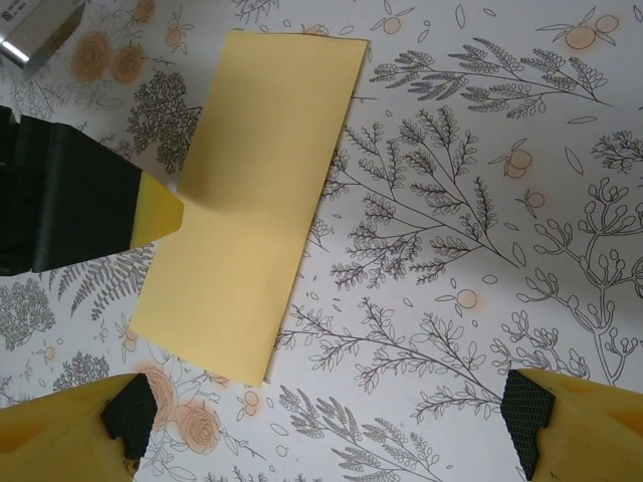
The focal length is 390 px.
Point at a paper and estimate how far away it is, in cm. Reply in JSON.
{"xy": [255, 201], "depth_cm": 23.2}
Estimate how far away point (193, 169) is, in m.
0.250
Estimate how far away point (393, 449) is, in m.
0.192
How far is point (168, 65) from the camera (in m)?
0.265
